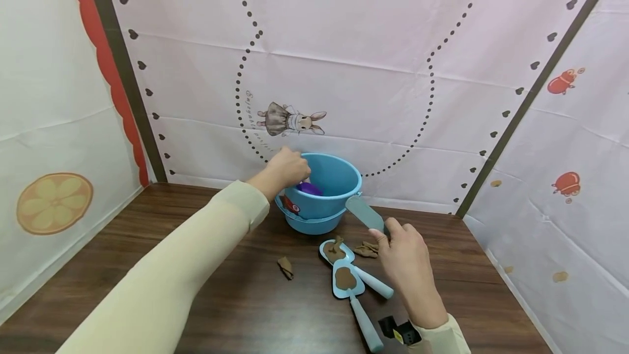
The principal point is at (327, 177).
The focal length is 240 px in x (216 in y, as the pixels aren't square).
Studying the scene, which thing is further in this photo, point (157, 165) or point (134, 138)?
point (157, 165)

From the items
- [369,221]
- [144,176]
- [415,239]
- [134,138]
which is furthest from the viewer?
[144,176]

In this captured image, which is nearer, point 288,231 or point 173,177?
point 288,231

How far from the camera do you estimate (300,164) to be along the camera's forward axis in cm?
49.7

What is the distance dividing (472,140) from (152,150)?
2.899 feet

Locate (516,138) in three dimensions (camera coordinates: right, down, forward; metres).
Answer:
(0.479, -0.111, 0.607)

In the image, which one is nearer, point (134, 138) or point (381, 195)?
point (134, 138)

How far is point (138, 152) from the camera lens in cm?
62.6

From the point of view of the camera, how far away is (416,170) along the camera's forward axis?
2.357ft

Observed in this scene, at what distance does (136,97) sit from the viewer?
56.3cm

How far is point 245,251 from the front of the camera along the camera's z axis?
0.567 meters

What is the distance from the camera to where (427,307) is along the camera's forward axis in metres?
0.328

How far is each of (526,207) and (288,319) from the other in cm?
59.8

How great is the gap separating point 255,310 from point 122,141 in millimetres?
527

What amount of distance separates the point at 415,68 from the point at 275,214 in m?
0.535

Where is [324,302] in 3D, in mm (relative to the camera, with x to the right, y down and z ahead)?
(-6, 289, 495)

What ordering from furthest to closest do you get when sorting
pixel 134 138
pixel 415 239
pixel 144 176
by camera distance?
1. pixel 144 176
2. pixel 134 138
3. pixel 415 239

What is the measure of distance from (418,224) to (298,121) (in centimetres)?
52.2

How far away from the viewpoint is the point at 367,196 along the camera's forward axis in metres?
0.763

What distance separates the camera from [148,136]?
0.628 meters

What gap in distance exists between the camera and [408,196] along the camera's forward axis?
0.778 m

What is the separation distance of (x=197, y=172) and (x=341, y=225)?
0.458 meters

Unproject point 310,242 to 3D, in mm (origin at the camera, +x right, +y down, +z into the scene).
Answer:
(-42, 183, 609)
